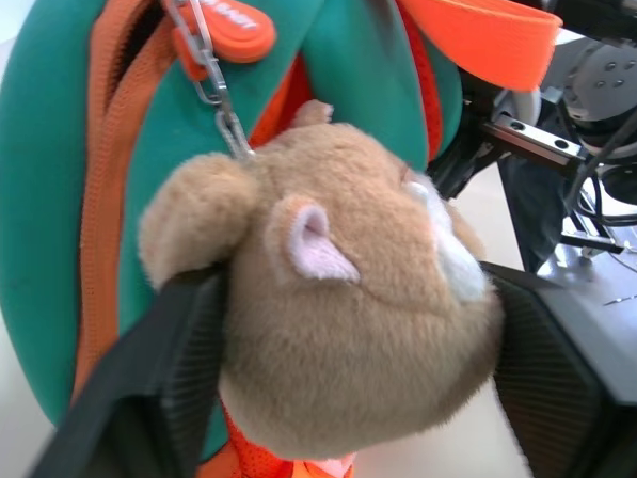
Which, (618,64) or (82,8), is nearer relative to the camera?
(82,8)

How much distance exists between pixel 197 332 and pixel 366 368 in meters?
0.031

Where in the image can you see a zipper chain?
[213, 90]

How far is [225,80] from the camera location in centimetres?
10.3

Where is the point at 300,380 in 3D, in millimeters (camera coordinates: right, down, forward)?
(-3, 27, 79)

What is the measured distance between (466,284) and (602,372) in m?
0.027

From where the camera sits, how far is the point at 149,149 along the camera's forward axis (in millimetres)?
104

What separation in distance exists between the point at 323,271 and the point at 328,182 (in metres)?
0.020

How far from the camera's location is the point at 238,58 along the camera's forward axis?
100 mm

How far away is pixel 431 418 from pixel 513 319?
0.084ft

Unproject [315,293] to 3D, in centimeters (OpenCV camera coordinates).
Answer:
(-0.1, 1.0, 7.8)

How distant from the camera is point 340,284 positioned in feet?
0.256

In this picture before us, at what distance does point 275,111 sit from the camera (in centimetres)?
11.6

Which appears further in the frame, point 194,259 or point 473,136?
point 473,136

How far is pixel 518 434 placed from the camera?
8.0cm

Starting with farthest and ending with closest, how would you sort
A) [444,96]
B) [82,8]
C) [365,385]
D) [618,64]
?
[618,64], [444,96], [82,8], [365,385]

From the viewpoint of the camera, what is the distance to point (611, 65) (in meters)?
0.249

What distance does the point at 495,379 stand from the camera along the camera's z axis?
8.8 cm
